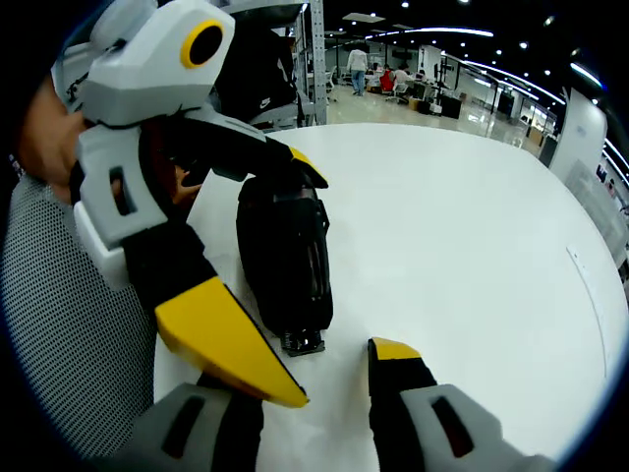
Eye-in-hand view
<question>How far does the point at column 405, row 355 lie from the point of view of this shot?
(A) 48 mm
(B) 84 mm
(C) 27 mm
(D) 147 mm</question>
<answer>(B)</answer>
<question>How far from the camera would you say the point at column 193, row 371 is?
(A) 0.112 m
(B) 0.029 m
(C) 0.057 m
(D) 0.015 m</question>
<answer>(A)</answer>
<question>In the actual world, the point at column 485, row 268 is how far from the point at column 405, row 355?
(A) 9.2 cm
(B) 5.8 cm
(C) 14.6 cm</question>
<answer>(C)</answer>
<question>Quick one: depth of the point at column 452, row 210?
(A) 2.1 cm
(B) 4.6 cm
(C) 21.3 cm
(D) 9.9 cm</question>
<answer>(C)</answer>
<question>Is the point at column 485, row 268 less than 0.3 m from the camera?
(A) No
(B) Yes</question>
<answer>(B)</answer>
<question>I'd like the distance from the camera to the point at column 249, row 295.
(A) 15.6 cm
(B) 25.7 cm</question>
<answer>(A)</answer>
